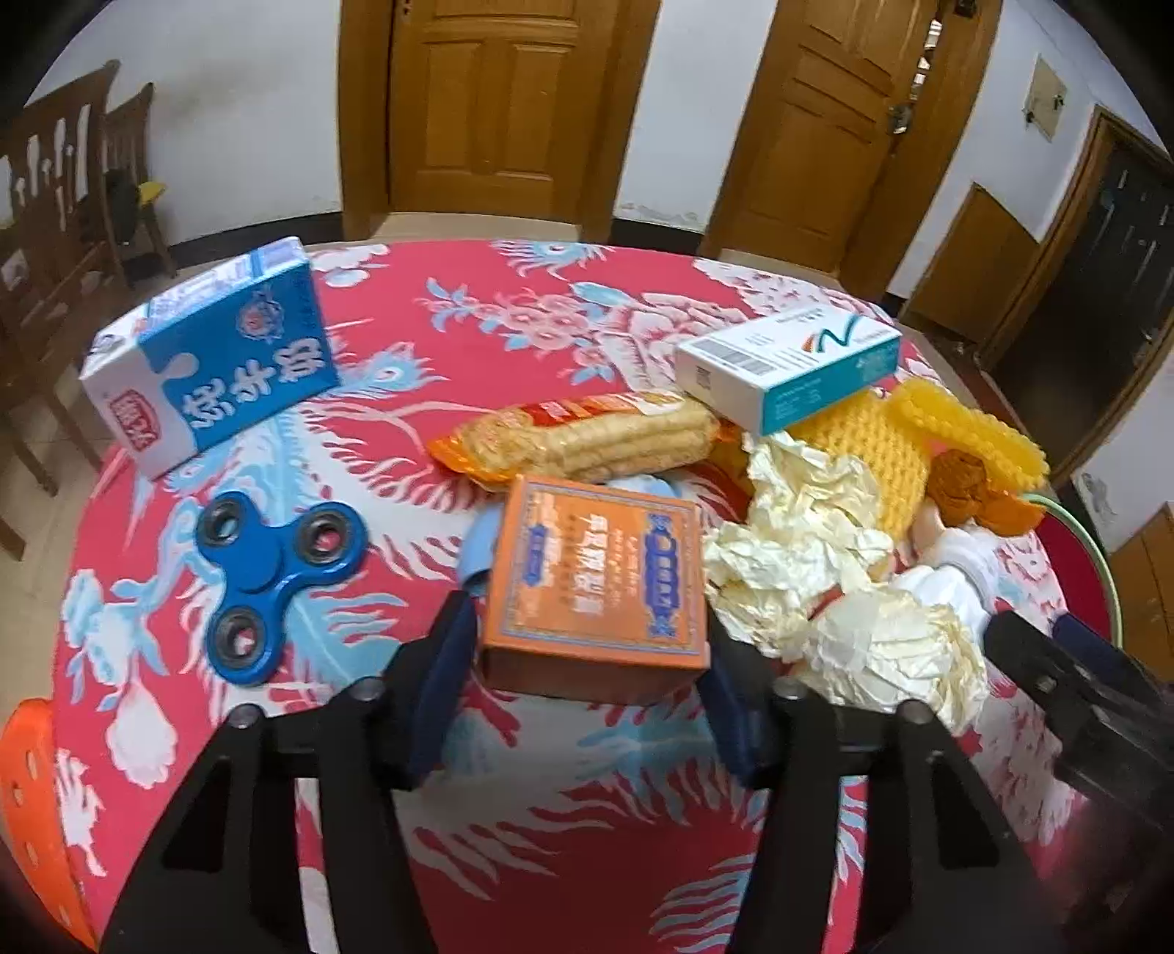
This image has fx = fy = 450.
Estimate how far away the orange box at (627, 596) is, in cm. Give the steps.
Physical span ≈ 4.9 cm
Endpoints: (491, 579), (704, 606)
Apparent span = √((704 - 491)² + (606 - 579)²) = 215 px
Distance = focal length × physical span / apparent span = 450 × 4.9 / 215 = 10.3 cm
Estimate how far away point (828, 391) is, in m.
0.141
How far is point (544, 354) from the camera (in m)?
0.209
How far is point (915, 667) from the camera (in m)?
0.083
